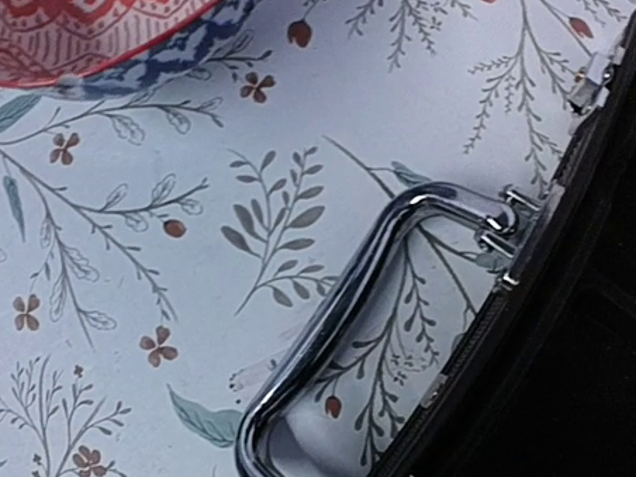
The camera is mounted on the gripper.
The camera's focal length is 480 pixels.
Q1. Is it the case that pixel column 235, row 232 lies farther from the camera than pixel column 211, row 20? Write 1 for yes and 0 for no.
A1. 1

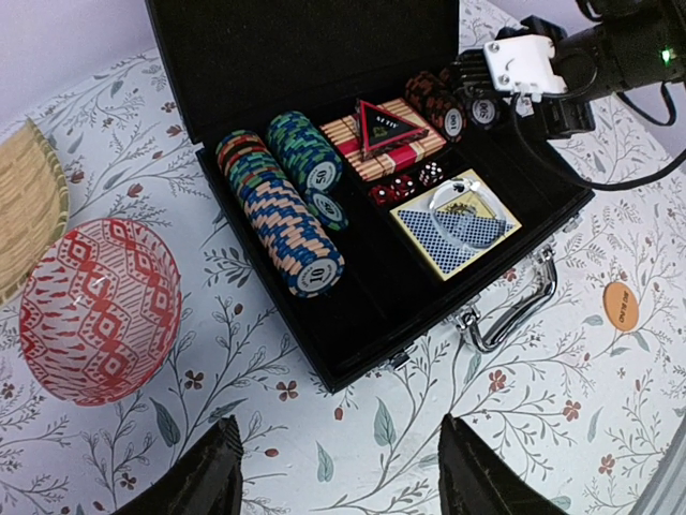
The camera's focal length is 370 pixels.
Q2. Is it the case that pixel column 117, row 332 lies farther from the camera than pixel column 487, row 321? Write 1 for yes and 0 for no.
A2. 0

